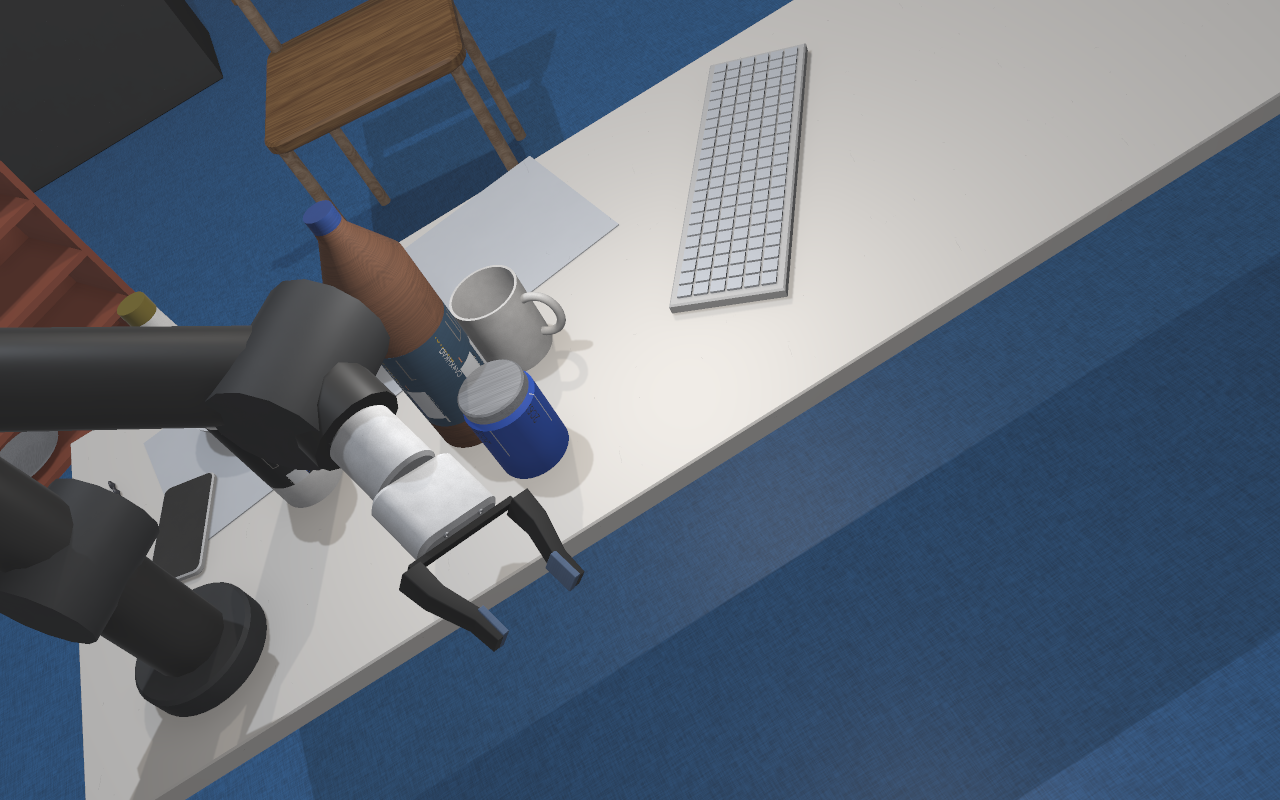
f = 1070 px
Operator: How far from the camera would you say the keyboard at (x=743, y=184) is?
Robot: 1.24 metres.
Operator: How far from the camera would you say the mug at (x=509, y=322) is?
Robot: 1.16 metres.
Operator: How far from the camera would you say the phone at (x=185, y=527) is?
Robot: 1.24 metres.
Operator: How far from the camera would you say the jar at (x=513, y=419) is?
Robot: 1.03 metres.
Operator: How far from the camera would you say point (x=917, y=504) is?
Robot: 1.63 metres.
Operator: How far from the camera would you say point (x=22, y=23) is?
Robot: 3.20 metres.
